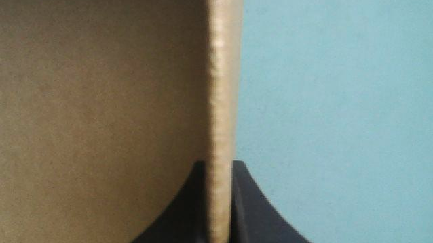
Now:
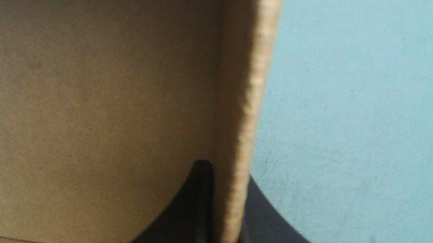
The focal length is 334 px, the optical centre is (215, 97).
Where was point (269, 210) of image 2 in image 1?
on the gripper
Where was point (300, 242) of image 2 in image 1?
on the gripper
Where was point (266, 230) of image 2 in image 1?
on the gripper
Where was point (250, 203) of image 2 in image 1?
on the gripper
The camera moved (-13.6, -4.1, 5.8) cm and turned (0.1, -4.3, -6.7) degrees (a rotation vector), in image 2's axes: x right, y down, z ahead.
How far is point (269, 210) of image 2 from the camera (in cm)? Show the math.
In image 1: it moves with the camera, so can't triangulate
Depth by eye ≈ 8.6 cm
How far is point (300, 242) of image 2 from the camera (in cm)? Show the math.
In image 1: it moves with the camera, so can't triangulate
Depth by eye ≈ 7.2 cm
